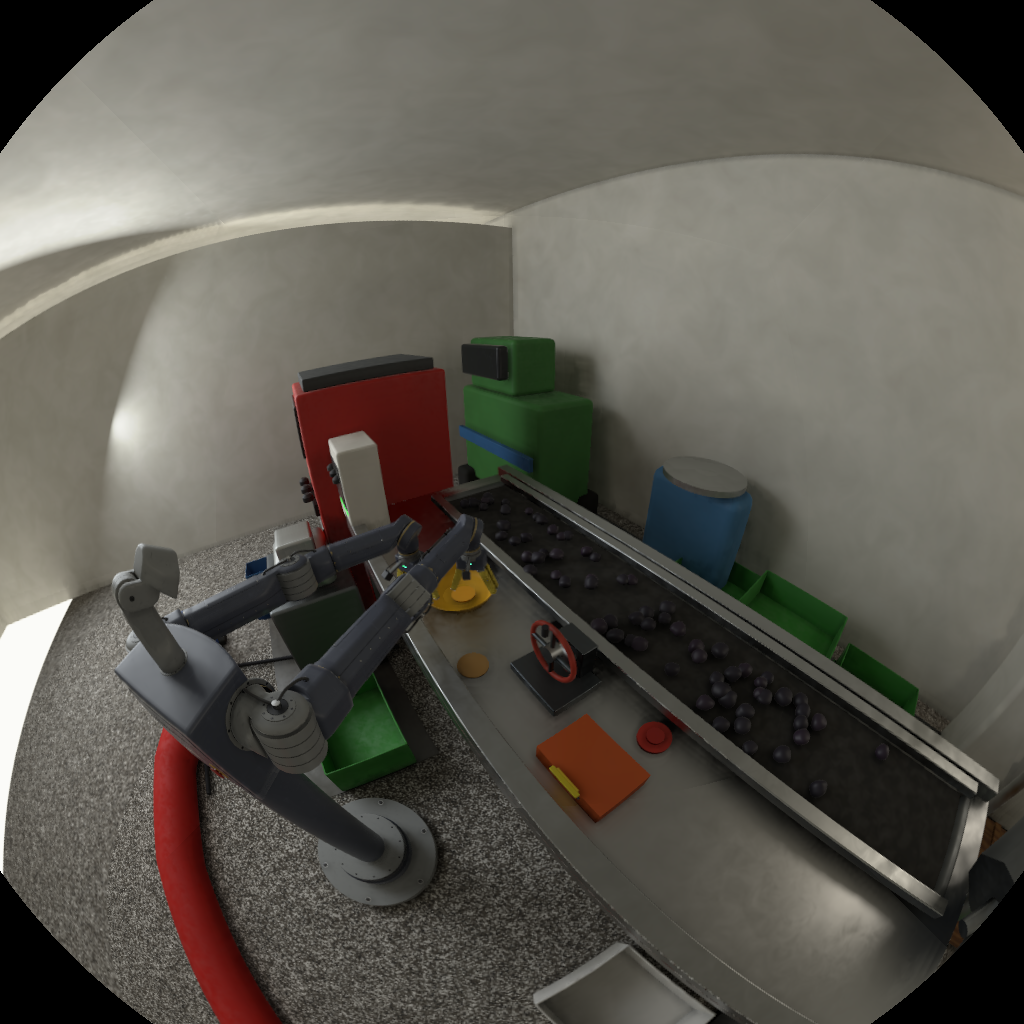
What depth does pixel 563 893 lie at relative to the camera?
950mm

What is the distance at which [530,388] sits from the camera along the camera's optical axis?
313.1 cm

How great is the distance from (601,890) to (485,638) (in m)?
0.85

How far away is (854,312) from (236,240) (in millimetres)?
4764

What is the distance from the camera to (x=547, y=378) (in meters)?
3.18

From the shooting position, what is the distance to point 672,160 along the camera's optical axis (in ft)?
5.69

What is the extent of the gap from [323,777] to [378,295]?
3942 millimetres

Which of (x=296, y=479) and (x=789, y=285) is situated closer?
(x=789, y=285)

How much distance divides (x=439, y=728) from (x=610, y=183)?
13.838ft

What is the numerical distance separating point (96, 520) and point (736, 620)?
5199 millimetres

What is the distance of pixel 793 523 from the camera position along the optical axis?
211.6 cm

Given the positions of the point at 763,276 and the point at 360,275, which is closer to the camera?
the point at 763,276

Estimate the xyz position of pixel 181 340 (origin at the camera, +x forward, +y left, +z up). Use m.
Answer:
(2.244, 3.020, 1.567)

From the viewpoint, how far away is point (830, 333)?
1511 millimetres

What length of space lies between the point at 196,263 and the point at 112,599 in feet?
11.17

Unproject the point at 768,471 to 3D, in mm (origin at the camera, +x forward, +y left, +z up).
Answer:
(2200, -1790, 283)

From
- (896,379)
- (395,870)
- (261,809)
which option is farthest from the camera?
(896,379)

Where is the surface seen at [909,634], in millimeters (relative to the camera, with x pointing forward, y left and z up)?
(1383, -2620, -807)

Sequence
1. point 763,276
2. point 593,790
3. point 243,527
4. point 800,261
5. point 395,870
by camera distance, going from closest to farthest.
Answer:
1. point 593,790
2. point 395,870
3. point 800,261
4. point 763,276
5. point 243,527

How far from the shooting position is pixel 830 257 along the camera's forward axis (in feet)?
4.24

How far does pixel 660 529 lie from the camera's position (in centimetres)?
249.5

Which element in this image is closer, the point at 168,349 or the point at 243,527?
the point at 168,349

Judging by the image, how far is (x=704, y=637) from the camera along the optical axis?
110.3 cm
